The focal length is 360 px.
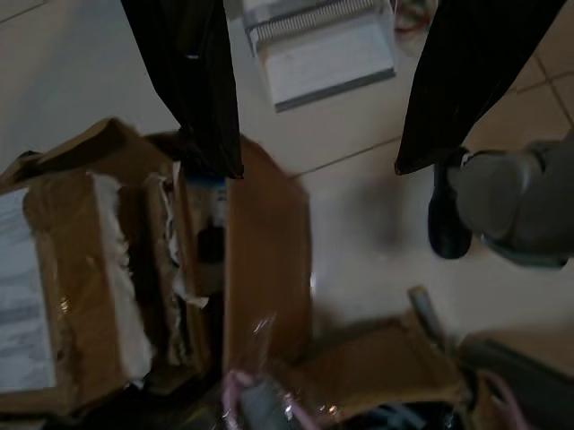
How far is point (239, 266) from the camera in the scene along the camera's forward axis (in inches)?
13.59

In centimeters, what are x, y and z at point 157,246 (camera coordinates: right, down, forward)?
(-12.0, 2.4, 32.8)

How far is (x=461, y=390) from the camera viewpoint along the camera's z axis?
31.5 cm

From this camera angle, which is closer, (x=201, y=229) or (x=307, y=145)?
(x=201, y=229)

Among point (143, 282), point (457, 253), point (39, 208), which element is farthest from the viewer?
point (457, 253)

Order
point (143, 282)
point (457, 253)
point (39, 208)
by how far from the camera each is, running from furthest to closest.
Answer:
point (457, 253)
point (143, 282)
point (39, 208)

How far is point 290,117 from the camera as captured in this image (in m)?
0.638

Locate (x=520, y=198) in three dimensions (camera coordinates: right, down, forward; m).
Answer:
(0.185, -0.018, 0.280)

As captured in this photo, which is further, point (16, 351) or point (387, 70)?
point (387, 70)

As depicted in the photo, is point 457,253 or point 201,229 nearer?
point 201,229

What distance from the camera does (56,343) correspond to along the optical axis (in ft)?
0.879

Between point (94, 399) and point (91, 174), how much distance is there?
0.597 feet

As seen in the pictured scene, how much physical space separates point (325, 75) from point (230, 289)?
443 mm

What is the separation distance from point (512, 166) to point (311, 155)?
37.6 cm

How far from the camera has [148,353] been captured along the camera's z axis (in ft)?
1.015

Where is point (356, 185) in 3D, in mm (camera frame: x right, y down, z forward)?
(121, -62, 625)

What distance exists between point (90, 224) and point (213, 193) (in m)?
0.124

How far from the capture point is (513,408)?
36.3 centimetres

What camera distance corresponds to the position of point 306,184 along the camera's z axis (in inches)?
24.96

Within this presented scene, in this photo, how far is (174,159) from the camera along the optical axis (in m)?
0.345

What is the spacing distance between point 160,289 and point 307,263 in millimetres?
325

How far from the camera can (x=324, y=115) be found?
0.633 meters

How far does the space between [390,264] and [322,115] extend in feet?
0.947
